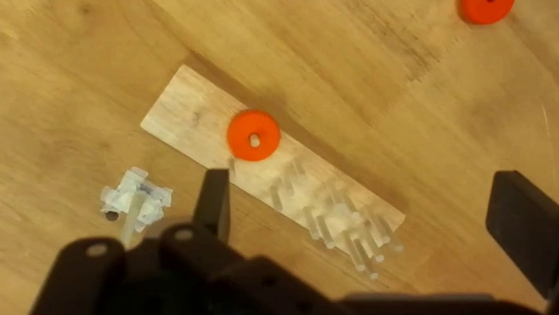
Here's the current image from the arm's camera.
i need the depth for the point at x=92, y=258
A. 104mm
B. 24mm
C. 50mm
A

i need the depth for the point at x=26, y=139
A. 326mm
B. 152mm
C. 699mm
A

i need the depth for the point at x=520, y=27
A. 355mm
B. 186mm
A

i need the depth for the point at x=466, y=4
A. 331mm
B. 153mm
A

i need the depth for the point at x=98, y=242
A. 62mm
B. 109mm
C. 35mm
B

